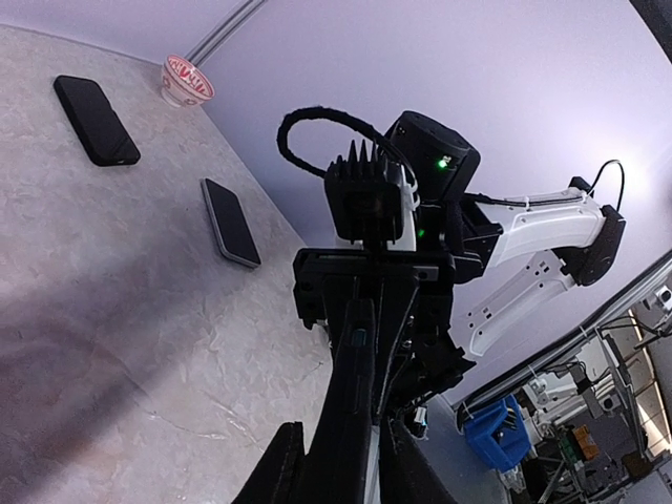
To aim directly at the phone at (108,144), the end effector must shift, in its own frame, up.
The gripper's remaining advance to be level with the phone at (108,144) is 0.31 m.
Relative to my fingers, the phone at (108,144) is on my left.
